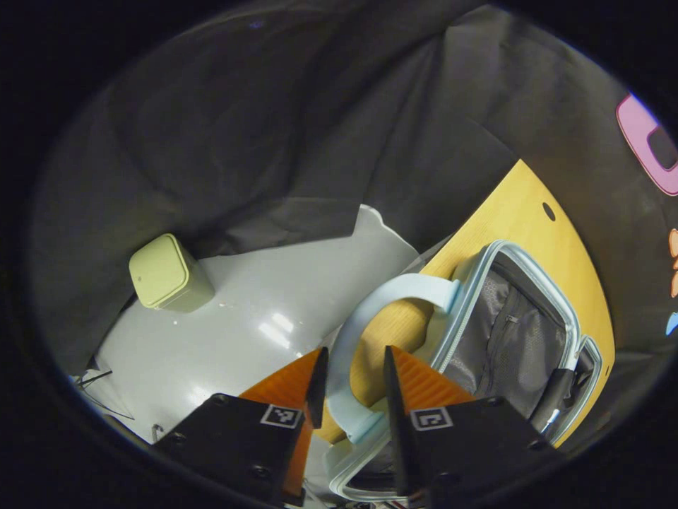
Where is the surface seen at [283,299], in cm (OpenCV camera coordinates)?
(-21.3, 19.2, 82.7)

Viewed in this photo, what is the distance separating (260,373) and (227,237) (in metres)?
0.57

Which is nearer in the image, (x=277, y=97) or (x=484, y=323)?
(x=484, y=323)

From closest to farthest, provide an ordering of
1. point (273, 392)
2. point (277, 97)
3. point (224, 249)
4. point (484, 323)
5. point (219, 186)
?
point (273, 392), point (484, 323), point (277, 97), point (219, 186), point (224, 249)

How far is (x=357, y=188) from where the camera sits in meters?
0.77

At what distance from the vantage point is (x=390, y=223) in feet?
3.30

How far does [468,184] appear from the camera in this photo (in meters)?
0.64

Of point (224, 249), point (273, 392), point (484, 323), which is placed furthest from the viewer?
point (224, 249)

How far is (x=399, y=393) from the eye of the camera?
85mm

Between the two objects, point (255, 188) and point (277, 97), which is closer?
point (277, 97)

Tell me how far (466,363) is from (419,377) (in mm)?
91

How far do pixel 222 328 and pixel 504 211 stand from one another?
0.93 meters

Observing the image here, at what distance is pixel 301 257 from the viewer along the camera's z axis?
905 mm

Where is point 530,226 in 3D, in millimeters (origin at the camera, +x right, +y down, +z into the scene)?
(355, -63, 309)

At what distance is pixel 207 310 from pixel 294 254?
1.455ft

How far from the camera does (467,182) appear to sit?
0.64m

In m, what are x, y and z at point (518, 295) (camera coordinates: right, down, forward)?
(0.198, 0.052, 0.189)

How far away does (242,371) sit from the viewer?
68.8 centimetres

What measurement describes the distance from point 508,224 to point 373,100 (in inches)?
19.97

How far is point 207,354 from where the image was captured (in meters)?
0.68

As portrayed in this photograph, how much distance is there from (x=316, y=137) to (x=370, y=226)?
589 millimetres

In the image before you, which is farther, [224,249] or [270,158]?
[224,249]

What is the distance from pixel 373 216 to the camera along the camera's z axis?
1.07 m
